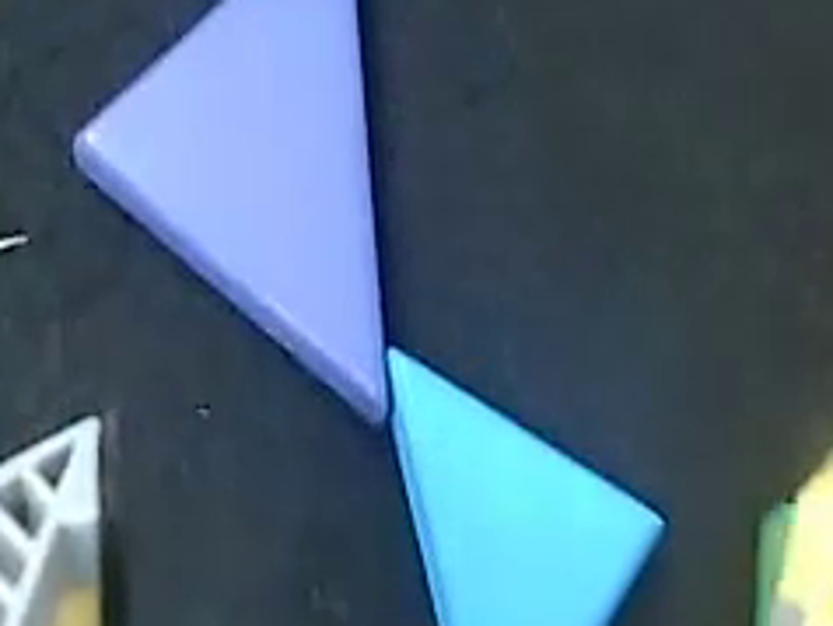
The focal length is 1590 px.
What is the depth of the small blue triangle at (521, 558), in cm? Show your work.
Actual size ≈ 2.6 cm
Edge pixels: (429, 581), (664, 525)
Apparent size = sqrt((664 - 429)^2 + (581 - 525)^2) = 242 px
Distance = focal length * actual size / apparent size = 1590 * 2.6 / 242 = 17.1 cm
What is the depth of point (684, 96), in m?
0.201
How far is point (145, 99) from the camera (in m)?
0.194
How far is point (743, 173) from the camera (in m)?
0.196
